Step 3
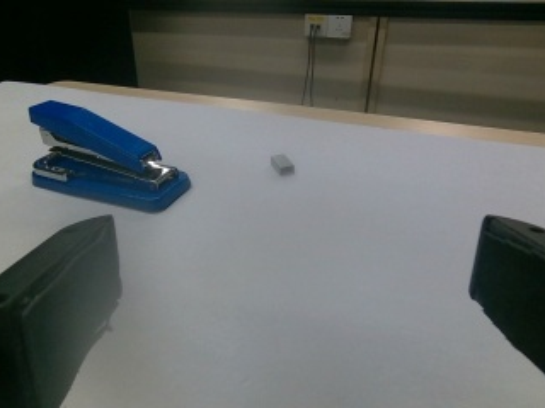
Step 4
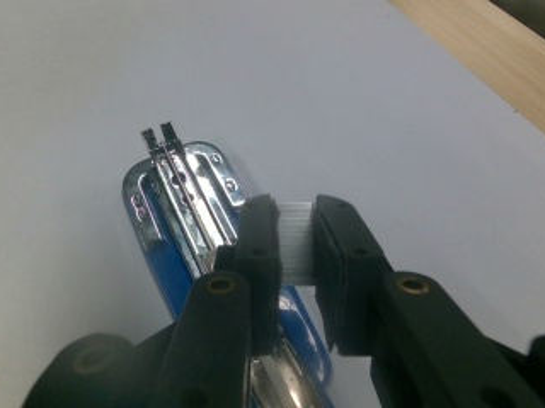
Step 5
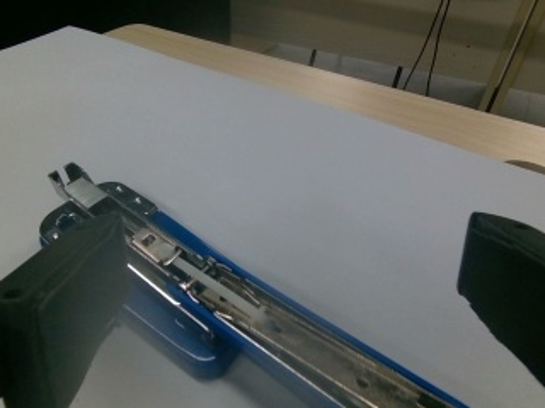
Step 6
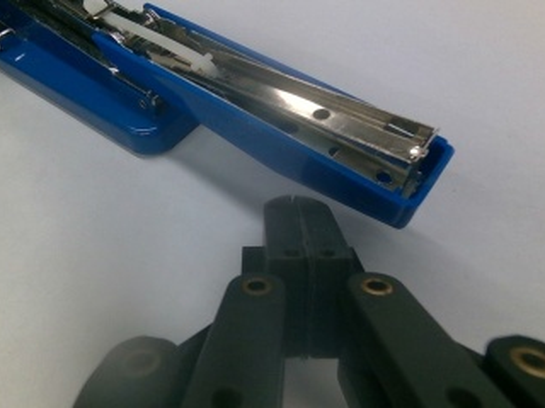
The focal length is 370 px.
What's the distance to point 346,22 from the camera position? Roughly 17.9 centimetres.
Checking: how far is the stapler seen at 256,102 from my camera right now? That's 10.1 centimetres.
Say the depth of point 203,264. Depth: 11.1 centimetres.
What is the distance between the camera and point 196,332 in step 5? Depth: 15.2 centimetres.
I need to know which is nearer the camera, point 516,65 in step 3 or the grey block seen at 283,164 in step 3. Pretty sure it's the grey block seen at 283,164 in step 3.
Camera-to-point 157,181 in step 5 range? Its depth is about 24.6 centimetres.
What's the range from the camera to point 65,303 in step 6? It's about 10.4 centimetres away.
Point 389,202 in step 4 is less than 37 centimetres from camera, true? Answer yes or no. yes
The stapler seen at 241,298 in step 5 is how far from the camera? Roughly 14.3 centimetres from the viewpoint.
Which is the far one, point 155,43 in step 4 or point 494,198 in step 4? Point 155,43 in step 4.
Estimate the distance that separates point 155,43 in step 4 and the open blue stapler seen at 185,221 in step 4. roughly 15.9 centimetres
